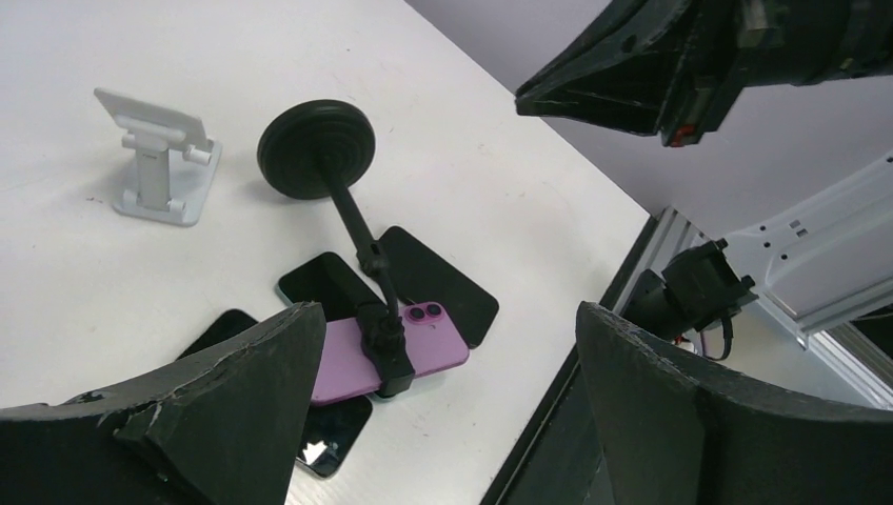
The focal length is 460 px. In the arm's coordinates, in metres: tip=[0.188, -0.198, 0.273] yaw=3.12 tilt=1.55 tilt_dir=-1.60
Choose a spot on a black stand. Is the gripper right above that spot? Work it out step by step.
Black stand: pixel (317, 141)
Going straight down, the gripper lands at: (298, 481)
Offset right in the image ≈ -0.055 m, after correcting for the viewing angle (in raw pixels, the point is right of the landing spot)
Offset up in the image ≈ 0.262 m
Image right, in the arm's axes = (cos(yaw), sin(yaw)) = (cos(3.12), sin(3.12)) = (-1.000, 0.022)
Image up, in the arm's axes = (-sin(yaw), cos(yaw)) = (-0.022, -1.000)
Move = offset right * image right + offset up * image up = -0.055 * (-1.000, 0.022) + 0.262 * (-0.022, -1.000) = (0.049, -0.263) m
New position = tip + move = (0.188, -0.198) + (0.049, -0.263) = (0.237, -0.461) m
Length of the move = sqrt(0.049^2 + (-0.263)^2) = 0.268 m
Lined up (within 0.02 m)? 0.268 >= 0.02, so no
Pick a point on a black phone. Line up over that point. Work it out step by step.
Black phone: pixel (323, 281)
Going straight down, the gripper lands at: (298, 481)
Offset right in the image ≈ -0.014 m, after correcting for the viewing angle (in raw pixels, the point is right of the landing spot)
Offset up in the image ≈ 0.168 m
Image right, in the arm's axes = (cos(yaw), sin(yaw)) = (cos(3.12), sin(3.12)) = (-1.000, 0.022)
Image up, in the arm's axes = (-sin(yaw), cos(yaw)) = (-0.022, -1.000)
Move = offset right * image right + offset up * image up = -0.014 * (-1.000, 0.022) + 0.168 * (-0.022, -1.000) = (0.010, -0.168) m
New position = tip + move = (0.188, -0.198) + (0.010, -0.168) = (0.198, -0.366) m
Length of the move = sqrt(0.010^2 + (-0.168)^2) = 0.168 m
Already lined up (within 0.02 m)? 0.168 >= 0.02, so no
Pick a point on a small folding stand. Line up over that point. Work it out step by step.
Small folding stand: pixel (181, 189)
Going straight down, the gripper lands at: (298, 481)
Offset right in the image ≈ -0.155 m
Offset up in the image ≈ 0.225 m
Image right, in the arm's axes = (cos(yaw), sin(yaw)) = (cos(3.12), sin(3.12)) = (-1.000, 0.022)
Image up, in the arm's axes = (-sin(yaw), cos(yaw)) = (-0.022, -1.000)
Move = offset right * image right + offset up * image up = -0.155 * (-1.000, 0.022) + 0.225 * (-0.022, -1.000) = (0.150, -0.228) m
New position = tip + move = (0.188, -0.198) + (0.150, -0.228) = (0.338, -0.426) m
Length of the move = sqrt(0.150^2 + (-0.228)^2) = 0.273 m
Already lined up (within 0.02 m)? 0.273 >= 0.02, so no
